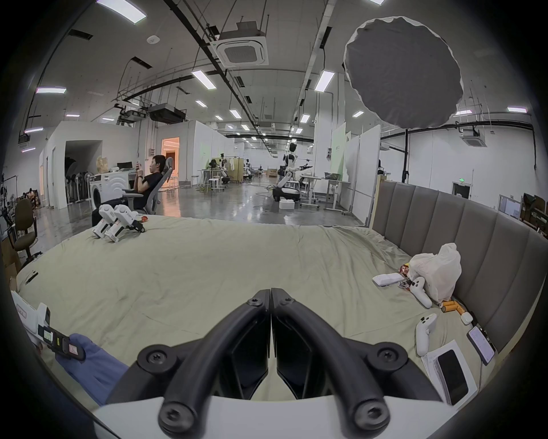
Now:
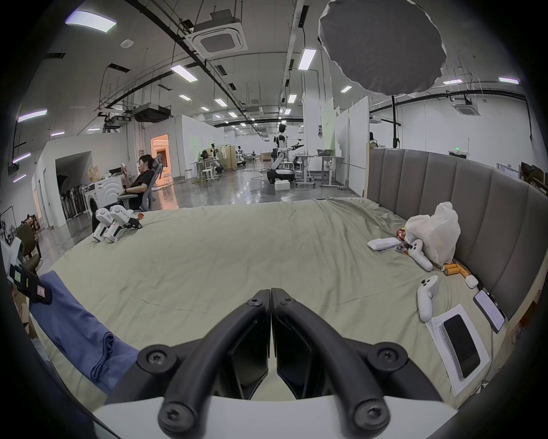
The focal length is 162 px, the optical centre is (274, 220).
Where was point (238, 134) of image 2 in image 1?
[248, 147]
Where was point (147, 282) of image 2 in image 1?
[149, 295]
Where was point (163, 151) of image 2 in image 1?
[172, 153]
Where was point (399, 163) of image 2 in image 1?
[409, 199]
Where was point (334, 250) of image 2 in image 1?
[341, 283]
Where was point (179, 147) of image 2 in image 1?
[189, 152]
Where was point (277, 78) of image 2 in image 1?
[292, 96]
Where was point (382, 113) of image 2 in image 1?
[391, 140]
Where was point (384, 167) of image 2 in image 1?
[393, 201]
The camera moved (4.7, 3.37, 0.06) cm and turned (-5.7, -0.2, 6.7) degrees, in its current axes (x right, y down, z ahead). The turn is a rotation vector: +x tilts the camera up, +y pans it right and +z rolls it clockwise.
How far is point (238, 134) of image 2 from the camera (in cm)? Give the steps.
Match in image 1: (248, 147)
Lens distortion: too large to triangulate
Depth by eye ≈ 638.9 cm
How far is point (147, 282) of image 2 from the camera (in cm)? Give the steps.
Match in image 1: (149, 295)
Lens distortion: too large to triangulate
Depth by eye ≈ 35.3 cm
